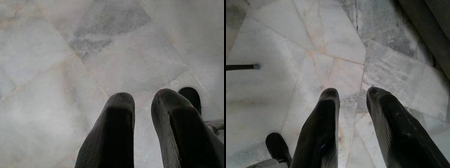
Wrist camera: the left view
As the crow flies, the point at (159,15) to the pale marble floor at (63,37) is 12 in.
In camera coordinates, the point at (32,160) has a depth of 31 in.
The pale marble floor at (63,37) appears at a camera distance of 29 in.
The camera is separated from the point at (56,144) by 30 in.
Relative to the camera, the point at (92,48) sits at a depth of 28 in.
The point at (139,4) is at a depth of 26 in.
